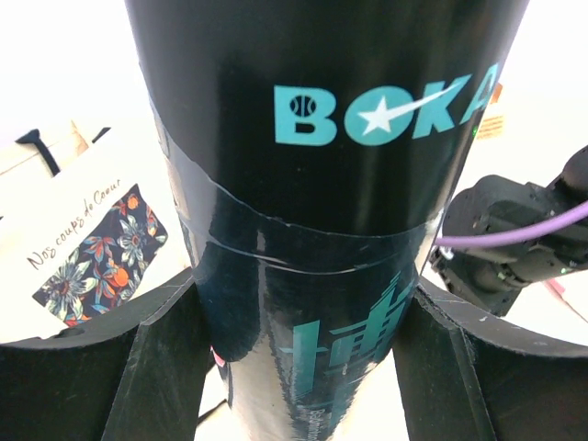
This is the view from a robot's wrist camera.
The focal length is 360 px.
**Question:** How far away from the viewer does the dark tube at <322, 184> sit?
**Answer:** 59 mm

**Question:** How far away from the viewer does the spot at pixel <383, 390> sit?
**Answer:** 439 mm

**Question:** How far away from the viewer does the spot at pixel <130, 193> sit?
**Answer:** 587 mm

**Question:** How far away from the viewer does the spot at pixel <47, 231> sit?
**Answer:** 456 mm

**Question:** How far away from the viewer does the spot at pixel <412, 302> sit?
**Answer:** 106 mm

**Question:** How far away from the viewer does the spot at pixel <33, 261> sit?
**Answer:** 443 mm

